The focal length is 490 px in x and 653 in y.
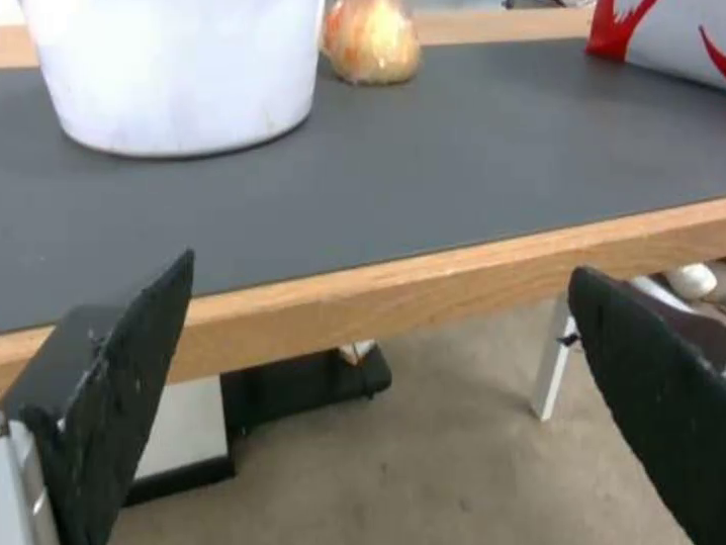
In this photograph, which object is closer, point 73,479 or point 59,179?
point 73,479

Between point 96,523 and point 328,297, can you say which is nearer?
point 96,523

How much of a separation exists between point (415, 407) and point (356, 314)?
44.26 inches

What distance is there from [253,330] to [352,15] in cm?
31.3

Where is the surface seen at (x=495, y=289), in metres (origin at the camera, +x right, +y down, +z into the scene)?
(0.069, 0.007, 0.260)

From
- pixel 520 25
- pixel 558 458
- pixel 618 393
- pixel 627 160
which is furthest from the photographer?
pixel 558 458

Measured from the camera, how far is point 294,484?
112.5 centimetres

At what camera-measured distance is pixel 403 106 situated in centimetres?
42.4

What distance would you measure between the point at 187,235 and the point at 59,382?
0.578ft

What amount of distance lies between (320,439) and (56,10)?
3.433 feet

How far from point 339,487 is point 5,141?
926 mm

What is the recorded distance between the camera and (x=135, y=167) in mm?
308

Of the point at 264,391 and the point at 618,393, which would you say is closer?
the point at 618,393

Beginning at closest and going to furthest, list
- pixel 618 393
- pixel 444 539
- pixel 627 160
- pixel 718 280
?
1. pixel 618 393
2. pixel 627 160
3. pixel 444 539
4. pixel 718 280

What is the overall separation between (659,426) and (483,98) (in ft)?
1.259

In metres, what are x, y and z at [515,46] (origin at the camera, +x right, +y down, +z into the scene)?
(0.192, -0.216, 0.634)

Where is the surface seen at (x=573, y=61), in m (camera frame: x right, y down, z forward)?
(0.245, -0.185, 0.584)

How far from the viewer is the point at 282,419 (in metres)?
1.265

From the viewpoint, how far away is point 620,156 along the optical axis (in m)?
0.360

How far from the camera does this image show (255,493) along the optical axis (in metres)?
1.102

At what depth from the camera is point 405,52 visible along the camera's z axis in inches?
18.26

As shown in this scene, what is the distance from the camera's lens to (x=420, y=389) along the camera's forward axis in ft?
4.512

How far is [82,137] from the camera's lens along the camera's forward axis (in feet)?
1.034
